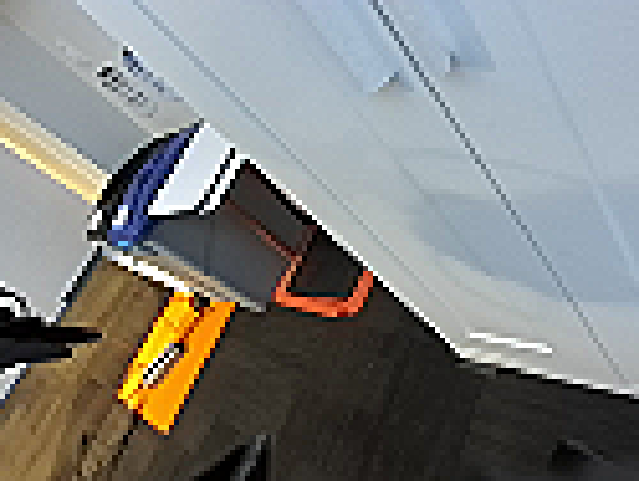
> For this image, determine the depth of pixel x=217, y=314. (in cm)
202.1 cm.
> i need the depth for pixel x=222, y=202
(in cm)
159.6 cm.
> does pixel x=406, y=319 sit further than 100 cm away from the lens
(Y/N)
Y.
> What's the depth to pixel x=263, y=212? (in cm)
170.9 cm.
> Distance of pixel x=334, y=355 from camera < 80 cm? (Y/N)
N.
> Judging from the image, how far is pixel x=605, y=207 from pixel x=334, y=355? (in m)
1.100 m.
